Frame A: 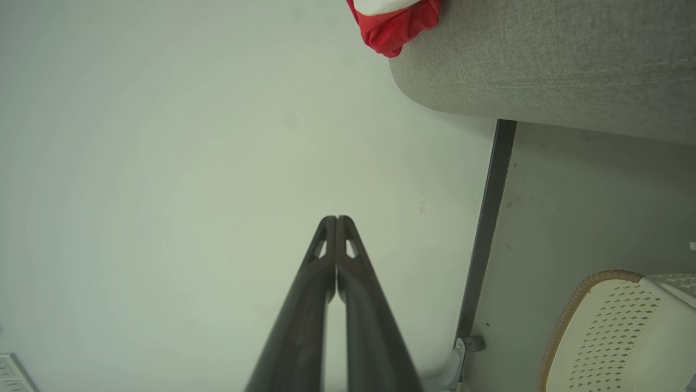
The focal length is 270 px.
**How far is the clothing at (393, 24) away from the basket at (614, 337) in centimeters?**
52.5

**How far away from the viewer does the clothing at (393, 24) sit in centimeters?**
21.1

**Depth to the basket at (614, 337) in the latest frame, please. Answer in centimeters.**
38.1

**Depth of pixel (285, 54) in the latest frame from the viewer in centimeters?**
49.1

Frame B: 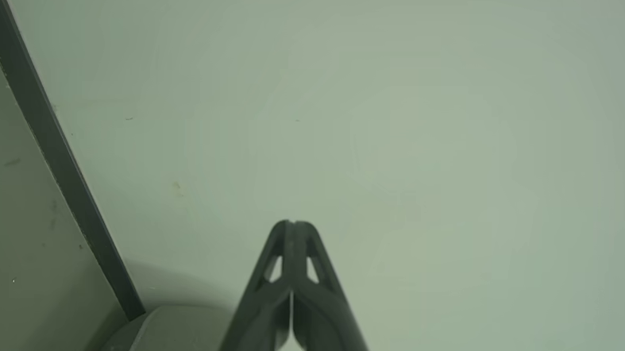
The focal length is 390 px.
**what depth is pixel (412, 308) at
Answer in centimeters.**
76.4

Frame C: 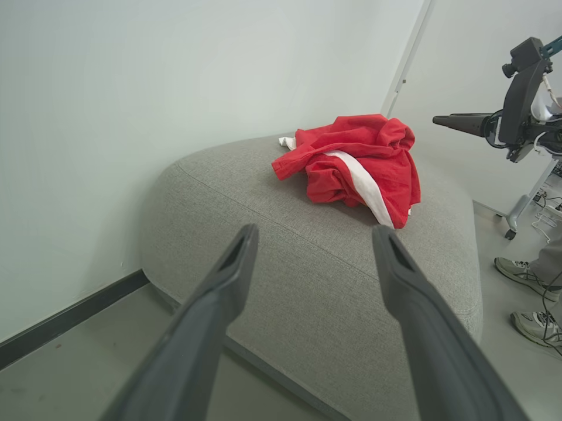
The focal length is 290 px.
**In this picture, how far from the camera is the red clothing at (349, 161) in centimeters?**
40.2

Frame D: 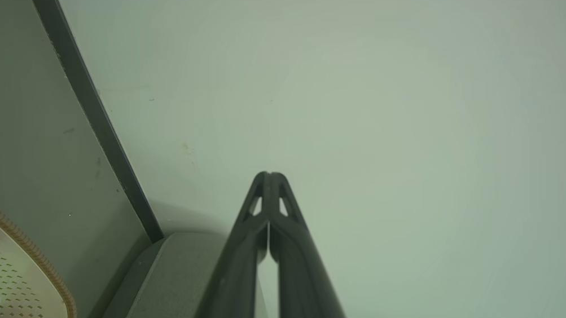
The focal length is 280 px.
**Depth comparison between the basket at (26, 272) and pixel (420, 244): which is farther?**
pixel (420, 244)

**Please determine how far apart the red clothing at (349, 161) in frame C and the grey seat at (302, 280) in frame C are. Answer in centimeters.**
18.2

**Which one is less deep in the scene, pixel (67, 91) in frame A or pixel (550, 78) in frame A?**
pixel (550, 78) in frame A

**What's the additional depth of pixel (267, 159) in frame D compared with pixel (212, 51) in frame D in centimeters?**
12.6

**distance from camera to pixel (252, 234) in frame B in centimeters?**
70.9

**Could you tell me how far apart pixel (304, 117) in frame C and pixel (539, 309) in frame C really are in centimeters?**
120.0

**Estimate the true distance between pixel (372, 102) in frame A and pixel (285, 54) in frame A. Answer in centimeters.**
19.0

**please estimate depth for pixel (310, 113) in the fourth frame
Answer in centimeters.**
60.7

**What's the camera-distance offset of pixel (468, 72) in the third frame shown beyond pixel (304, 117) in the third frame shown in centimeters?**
42.2

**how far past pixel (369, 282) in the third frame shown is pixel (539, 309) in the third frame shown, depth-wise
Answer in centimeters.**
62.6

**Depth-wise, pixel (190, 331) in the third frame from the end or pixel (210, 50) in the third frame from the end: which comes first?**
pixel (210, 50) in the third frame from the end

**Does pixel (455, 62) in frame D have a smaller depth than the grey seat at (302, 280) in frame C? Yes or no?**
No

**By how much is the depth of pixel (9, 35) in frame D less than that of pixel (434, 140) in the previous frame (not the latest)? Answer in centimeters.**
113.3

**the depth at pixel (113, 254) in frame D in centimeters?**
70.3

